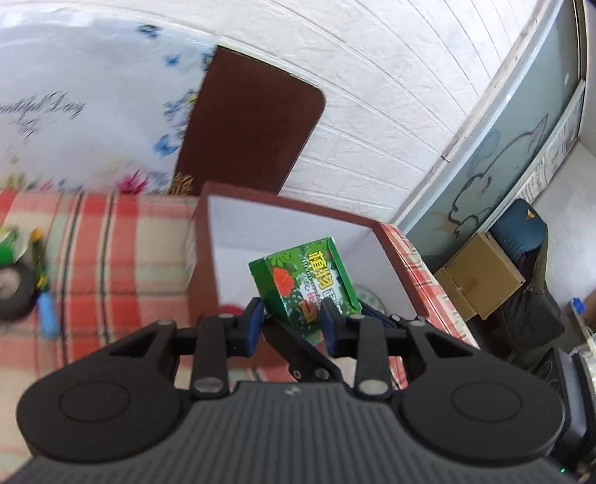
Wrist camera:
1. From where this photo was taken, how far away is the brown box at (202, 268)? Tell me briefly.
Looks like 0.252 meters.
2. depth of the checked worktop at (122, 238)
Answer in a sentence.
It's roughly 0.301 meters from the lens.
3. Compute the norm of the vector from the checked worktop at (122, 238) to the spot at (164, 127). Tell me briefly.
Around 0.160 meters.
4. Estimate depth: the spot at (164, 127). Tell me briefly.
Maybe 0.327 meters.
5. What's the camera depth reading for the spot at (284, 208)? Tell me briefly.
Somewhere near 0.357 meters.
